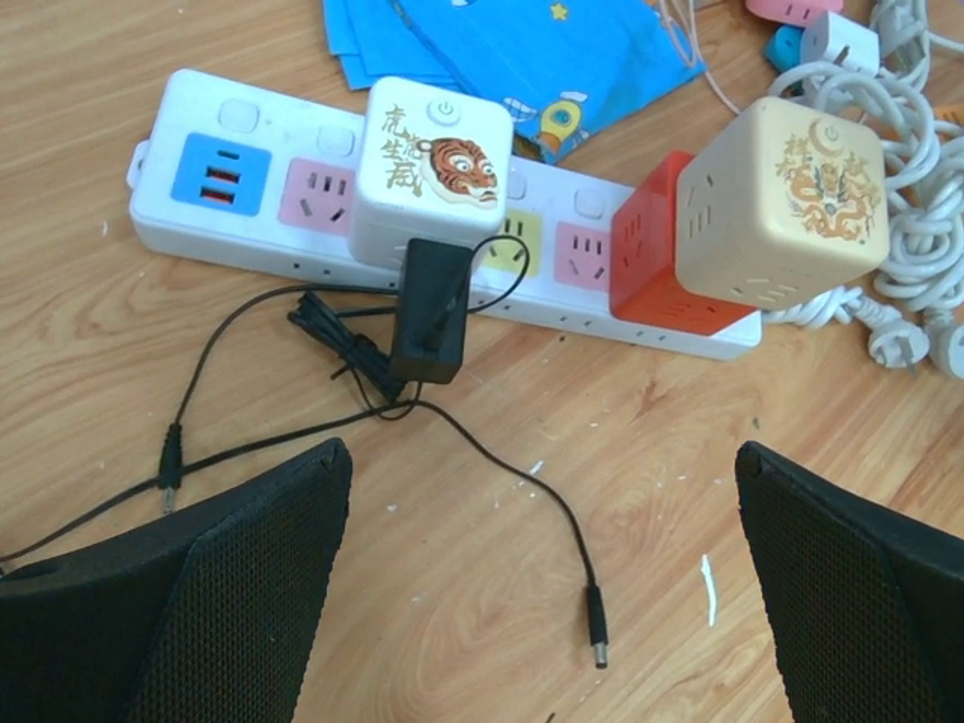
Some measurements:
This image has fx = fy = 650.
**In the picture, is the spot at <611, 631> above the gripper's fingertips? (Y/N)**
N.

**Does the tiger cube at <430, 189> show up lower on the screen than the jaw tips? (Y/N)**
N.

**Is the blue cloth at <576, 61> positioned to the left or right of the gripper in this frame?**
Going by the photo, right.

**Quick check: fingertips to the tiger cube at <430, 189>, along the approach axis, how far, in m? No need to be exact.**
Around 0.12 m forward.

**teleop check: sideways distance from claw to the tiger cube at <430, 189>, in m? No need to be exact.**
Estimate: 0.04 m to the left.

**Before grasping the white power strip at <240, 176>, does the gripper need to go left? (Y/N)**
Y.

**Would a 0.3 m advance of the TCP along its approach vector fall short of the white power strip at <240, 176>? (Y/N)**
N.

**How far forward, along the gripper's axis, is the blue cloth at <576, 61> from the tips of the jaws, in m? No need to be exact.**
0.29 m or so.

